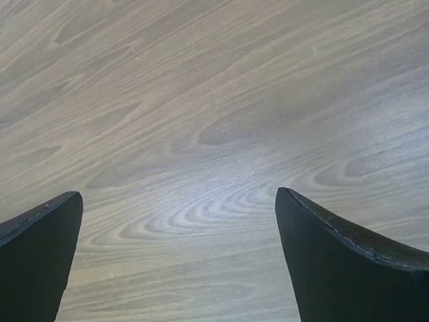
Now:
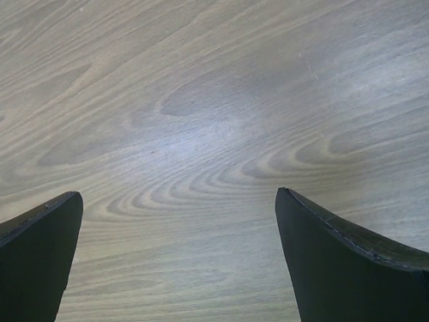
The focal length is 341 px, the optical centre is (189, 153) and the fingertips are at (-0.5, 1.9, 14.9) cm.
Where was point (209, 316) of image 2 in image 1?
out of view
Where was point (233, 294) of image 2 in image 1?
[257, 308]
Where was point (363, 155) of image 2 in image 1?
[374, 178]
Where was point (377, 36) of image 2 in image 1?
[382, 79]
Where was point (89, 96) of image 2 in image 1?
[137, 128]
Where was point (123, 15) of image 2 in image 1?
[171, 63]
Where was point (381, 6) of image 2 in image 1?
[384, 55]
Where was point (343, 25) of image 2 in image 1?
[354, 70]
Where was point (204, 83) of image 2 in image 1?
[236, 118]
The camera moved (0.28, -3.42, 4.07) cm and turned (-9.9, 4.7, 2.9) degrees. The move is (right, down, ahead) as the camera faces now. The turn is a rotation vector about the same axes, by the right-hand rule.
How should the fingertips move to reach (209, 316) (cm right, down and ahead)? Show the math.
Same point in image 1: out of view, so can't triangulate
Estimated depth ≈ 28.1 cm
Right of the camera ≈ 1.7 cm
Down from the camera ≈ 13.6 cm
Offset = (right, down, depth) - fingertips = (1.7, 13.6, 28.1) - (-0.5, 1.9, 14.9) = (2.2, 11.7, 13.2) cm
Between the fingers? no
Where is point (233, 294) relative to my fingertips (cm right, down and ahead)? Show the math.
Same point in image 1: (257, 308)
Lens distortion: small
Corrected for the turn = (257, 308) rotated by (9.9, -4.7, -2.9) degrees = (231, 237)
Shift in y = 237 - 294 = -57 px
Pixels from centre = 237 - 153 = 84 px
Depth = (focal length * move down - pixels from centre * move ahead) / shift = (341 * (-3.42) - 84 * 4.07) / (-57) = (-1166.22 - 341.88) / (-57) = -1508.1 / (-57) = 26.5 cm
Right of the camera = (x - centre x) * depth / focal length = (233 - 189) * 26.5 / 341 = 3.4 cm
Down from the camera = (y - centre y) * depth / focal length = (294 - 153) * 26.5 / 341 = 11.0 cm
Offset = (right, down, depth) - fingertips = (3.4, 11.0, 26.5) - (-0.5, 1.9, 14.9) = (3.9, 9.1, 11.6) cm
Between the fingers? no
